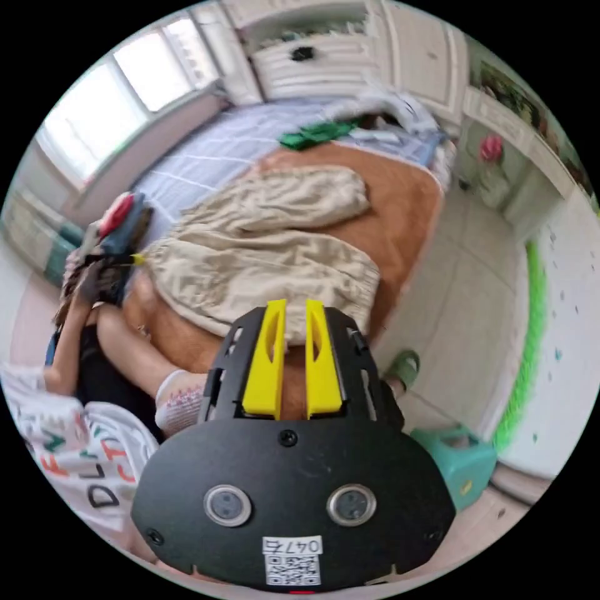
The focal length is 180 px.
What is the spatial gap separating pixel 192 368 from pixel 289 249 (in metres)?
0.33

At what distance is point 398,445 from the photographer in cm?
4.1

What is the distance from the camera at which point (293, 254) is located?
1.154 ft

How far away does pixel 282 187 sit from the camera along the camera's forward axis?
45.1 cm

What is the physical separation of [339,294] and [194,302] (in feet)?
1.05

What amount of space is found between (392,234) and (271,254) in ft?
0.88

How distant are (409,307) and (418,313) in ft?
0.17

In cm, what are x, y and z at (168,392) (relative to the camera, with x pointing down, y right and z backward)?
(16.2, -25.3, -25.1)

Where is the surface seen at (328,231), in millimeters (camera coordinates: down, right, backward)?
(-166, 57, -367)

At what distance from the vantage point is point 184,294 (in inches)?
14.95

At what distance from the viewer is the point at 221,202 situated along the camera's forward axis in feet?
1.58

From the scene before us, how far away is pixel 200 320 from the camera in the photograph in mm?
334

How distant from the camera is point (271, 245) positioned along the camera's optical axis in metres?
0.37

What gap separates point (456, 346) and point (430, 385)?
242 millimetres

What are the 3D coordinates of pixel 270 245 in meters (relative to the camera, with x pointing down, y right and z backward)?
(-0.133, -0.069, -0.367)

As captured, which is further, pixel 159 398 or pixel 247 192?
pixel 247 192

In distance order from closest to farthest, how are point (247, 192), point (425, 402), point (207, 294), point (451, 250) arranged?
point (207, 294), point (247, 192), point (425, 402), point (451, 250)

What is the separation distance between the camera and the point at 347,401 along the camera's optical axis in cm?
6.2

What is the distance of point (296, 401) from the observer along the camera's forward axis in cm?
26.5

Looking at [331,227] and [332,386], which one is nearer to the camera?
[332,386]

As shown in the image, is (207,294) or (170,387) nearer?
(170,387)

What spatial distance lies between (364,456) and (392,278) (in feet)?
1.08

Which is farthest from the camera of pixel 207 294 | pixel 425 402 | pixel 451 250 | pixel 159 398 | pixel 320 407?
pixel 451 250
